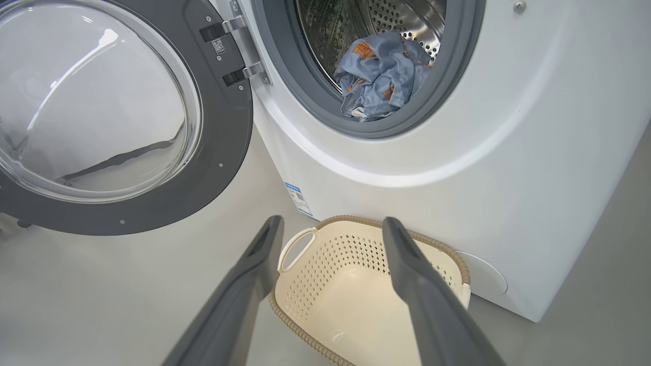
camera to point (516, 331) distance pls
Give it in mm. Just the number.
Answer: 350
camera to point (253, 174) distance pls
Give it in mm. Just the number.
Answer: 973
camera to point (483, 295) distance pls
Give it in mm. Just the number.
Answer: 370
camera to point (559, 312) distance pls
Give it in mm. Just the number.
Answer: 352
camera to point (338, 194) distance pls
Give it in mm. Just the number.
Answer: 489
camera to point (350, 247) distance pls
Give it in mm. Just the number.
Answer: 500
